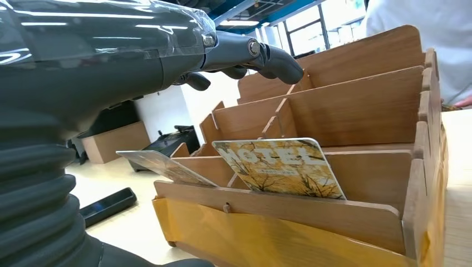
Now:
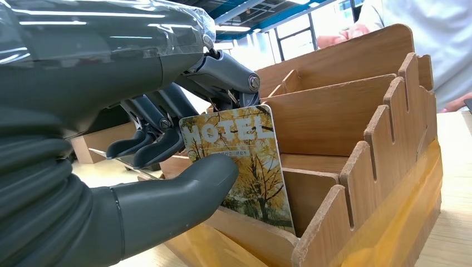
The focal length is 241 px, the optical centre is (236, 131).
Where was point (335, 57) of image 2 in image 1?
[348, 53]
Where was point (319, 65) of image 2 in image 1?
[331, 63]
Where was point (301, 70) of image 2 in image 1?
[312, 68]
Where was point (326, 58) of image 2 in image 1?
[337, 56]
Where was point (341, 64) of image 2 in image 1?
[355, 61]
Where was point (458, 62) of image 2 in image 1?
out of view
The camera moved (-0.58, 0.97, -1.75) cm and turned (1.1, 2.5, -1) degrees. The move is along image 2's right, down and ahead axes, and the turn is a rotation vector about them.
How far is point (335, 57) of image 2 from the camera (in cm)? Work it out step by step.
Same point in image 1: (348, 53)
Lens distortion: small
Without the rotation = (348, 53) rotated by (-1.1, -2.5, 1) degrees = (336, 61)
Shift in y = 61 − 57 = 4 px, too small to triangulate
Estimated depth ≈ 23.2 cm
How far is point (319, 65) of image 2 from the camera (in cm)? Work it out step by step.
Same point in image 1: (331, 63)
Lens distortion: small
Without the rotation = (331, 63) rotated by (-1.1, -2.5, 1) degrees = (320, 71)
Shift in y = 71 − 65 = 6 px, too small to triangulate
Estimated depth ≈ 24.4 cm
